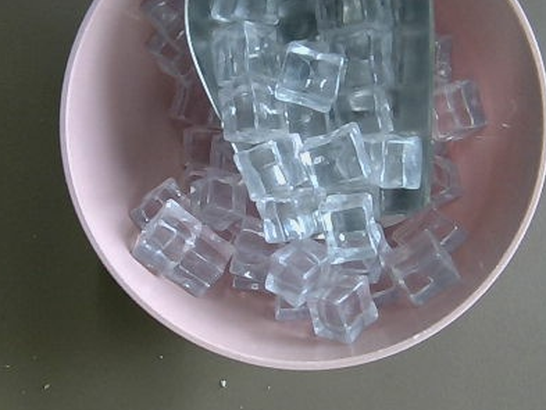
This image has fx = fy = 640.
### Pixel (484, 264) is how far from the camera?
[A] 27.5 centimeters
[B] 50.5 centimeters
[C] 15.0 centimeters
[A] 27.5 centimeters

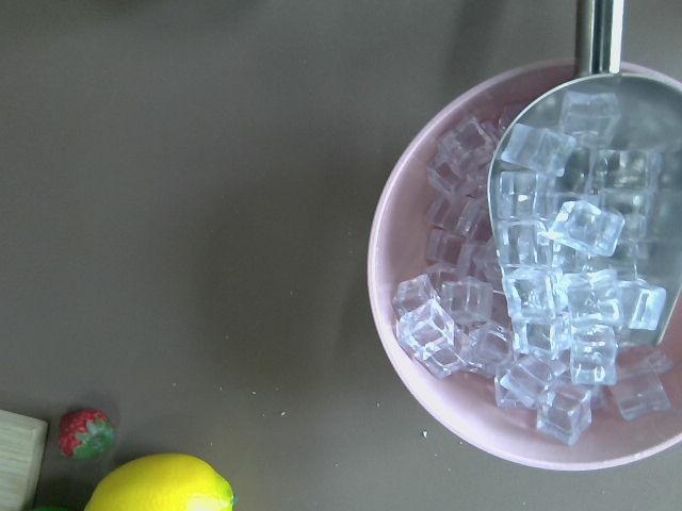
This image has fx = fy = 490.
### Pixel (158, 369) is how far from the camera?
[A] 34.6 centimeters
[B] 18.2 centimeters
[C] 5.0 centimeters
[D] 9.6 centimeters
[A] 34.6 centimeters

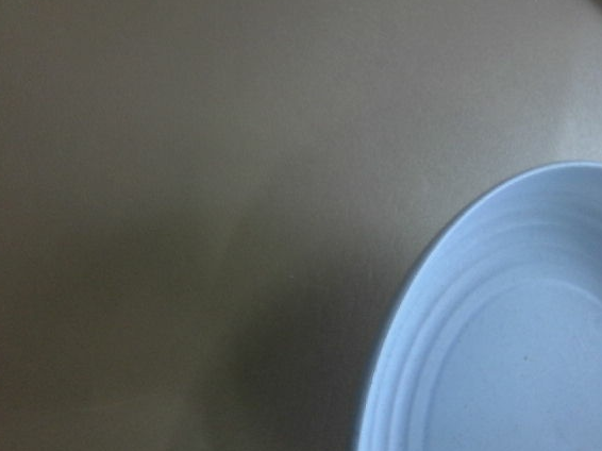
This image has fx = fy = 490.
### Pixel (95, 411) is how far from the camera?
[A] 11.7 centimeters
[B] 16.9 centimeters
[B] 16.9 centimeters

